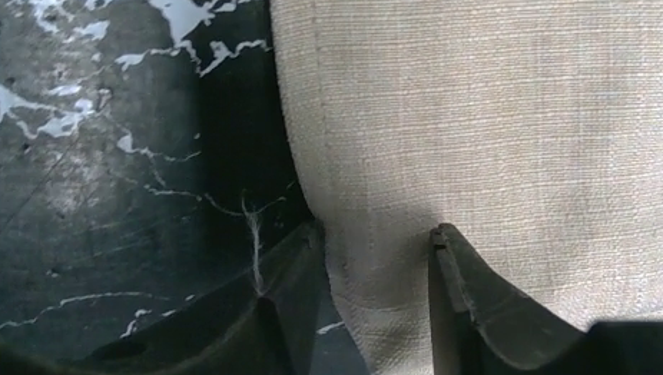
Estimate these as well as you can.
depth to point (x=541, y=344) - 7.2 centimeters.
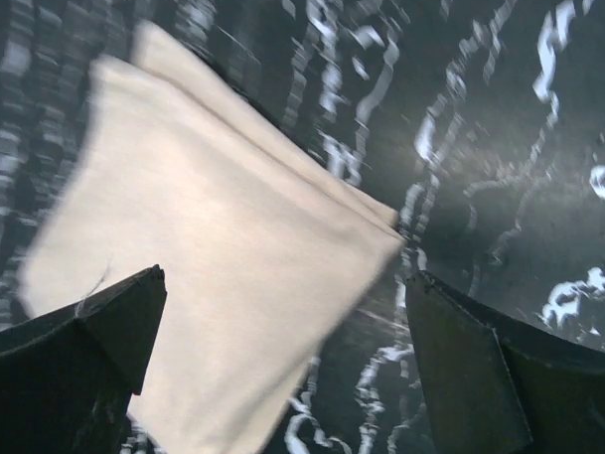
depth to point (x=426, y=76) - 26.5 centimeters.
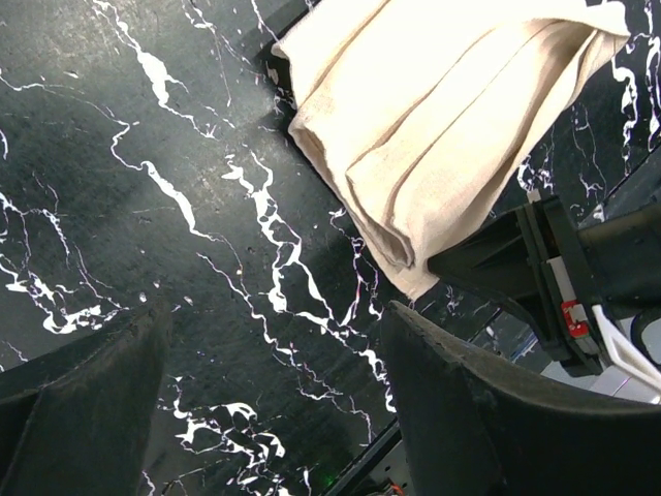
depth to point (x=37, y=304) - 23.0 centimeters.
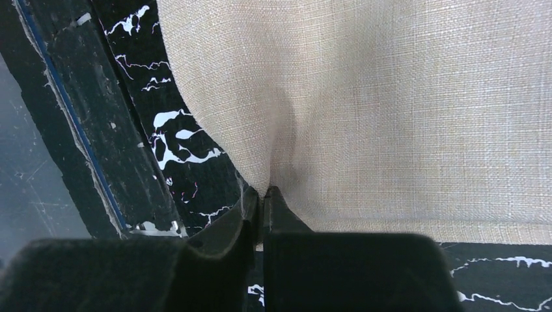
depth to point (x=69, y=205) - 27.8 centimeters.
